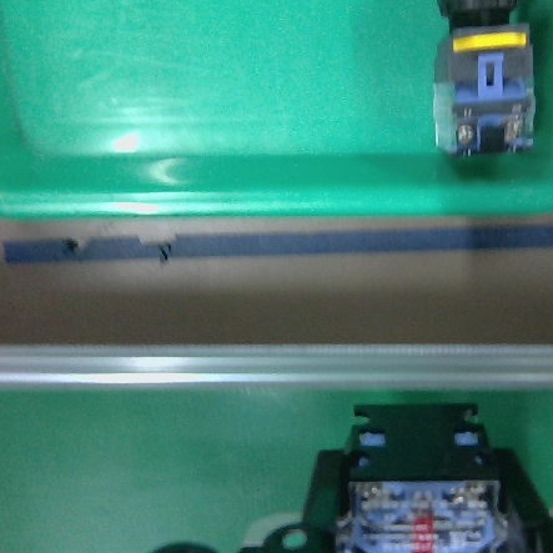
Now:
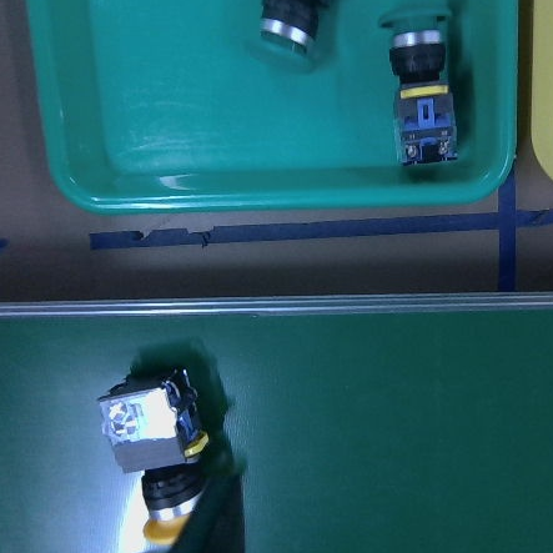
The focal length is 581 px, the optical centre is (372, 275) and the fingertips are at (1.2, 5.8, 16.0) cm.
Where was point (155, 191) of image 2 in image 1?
[91, 184]
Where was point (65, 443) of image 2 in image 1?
out of view
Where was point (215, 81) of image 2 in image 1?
[175, 23]
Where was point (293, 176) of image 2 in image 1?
[289, 166]
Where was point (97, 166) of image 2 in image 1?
[6, 146]
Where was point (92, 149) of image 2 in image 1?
out of view
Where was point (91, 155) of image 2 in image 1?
out of view
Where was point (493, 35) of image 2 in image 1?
out of view
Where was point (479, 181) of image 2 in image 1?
out of view
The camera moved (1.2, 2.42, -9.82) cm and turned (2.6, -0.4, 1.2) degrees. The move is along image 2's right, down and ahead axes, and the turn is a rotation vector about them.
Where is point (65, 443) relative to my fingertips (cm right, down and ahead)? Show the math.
Match in image 1: out of view, so can't triangulate
Estimated depth ≈ 29.8 cm
Right of the camera = (x − centre x) × depth ÷ focal length = (65 − 372) × 29.8 ÷ 581 = -15.7 cm
Down from the camera = (y − centre y) × depth ÷ focal length = (443 − 275) × 29.8 ÷ 581 = 8.6 cm
Offset = (right, down, depth) − fingertips = (-15.7, 8.6, 29.8) − (1.2, 5.8, 16.0) = (-16.9, 2.8, 13.8) cm
Between the fingers? no
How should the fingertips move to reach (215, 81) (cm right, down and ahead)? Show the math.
Match in image 1: (175, 23)
Lens distortion: small
Without the rotation = (175, 23) rotated by (-2.6, 0.4, -1.2) degrees = (178, 58)
Disparity in x = 178 − 215 = -37 px
Pixels from centre = 178 − 372 = -194 px
Depth = (focal length × move right − pixels from centre × move ahead) ÷ disparity = (581 × 1.2 − (-194) × (-9.82)) ÷ (-37) = (697.2 − 1905.08) ÷ (-37) = -1207.88 ÷ (-37) = 32.6 cm
Right of the camera = (x − centre x) × depth ÷ focal length = (215 − 372) × 32.6 ÷ 581 = -8.8 cm
Down from the camera = (y − centre y) × depth ÷ focal length = (81 − 275) × 32.6 ÷ 581 = -10.9 cm
Offset = (right, down, depth) − fingertips = (-8.8, -10.9, 32.6) − (1.2, 5.8, 16.0) = (-10.0, -16.7, 16.6) cm
Between the fingers? no
